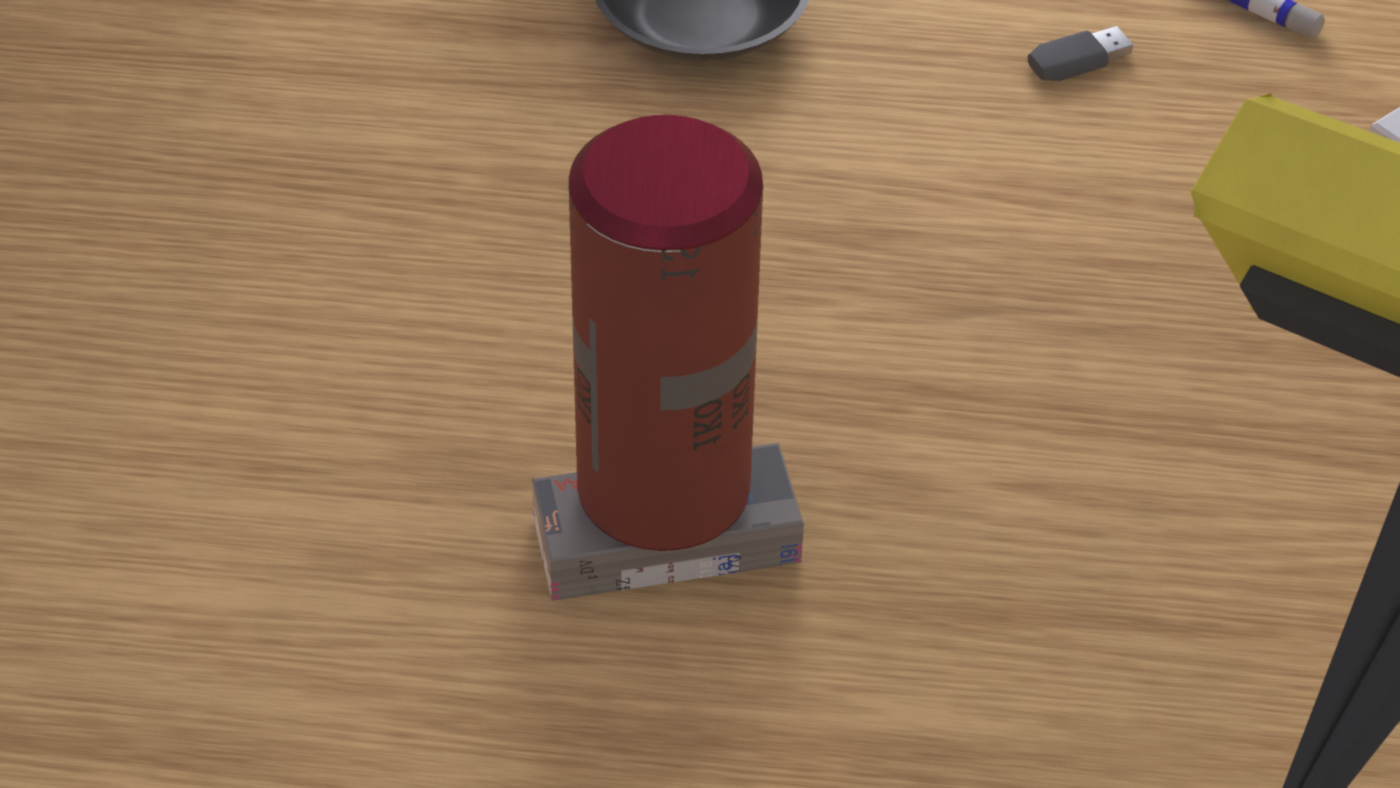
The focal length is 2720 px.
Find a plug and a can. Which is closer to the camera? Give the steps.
Plug: pixel (1078, 54), depth: about 99.9 cm
Can: pixel (664, 328), depth: about 74.4 cm
Compare the depths: 74.4 < 99.9
Closer to the camera: can
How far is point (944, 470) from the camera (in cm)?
87.0
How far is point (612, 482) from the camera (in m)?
0.80
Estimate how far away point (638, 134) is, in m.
0.75
